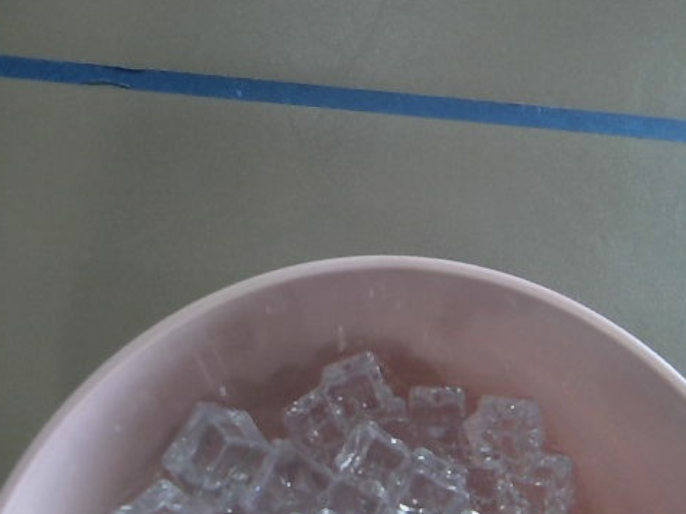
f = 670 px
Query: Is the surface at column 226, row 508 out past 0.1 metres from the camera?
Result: Yes
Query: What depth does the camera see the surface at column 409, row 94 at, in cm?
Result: 29.2
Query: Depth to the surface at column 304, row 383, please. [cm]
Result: 22.7
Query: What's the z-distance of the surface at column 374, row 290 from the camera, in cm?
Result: 18.6
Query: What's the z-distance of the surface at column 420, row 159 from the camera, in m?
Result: 0.285
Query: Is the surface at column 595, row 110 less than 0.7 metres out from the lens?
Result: Yes
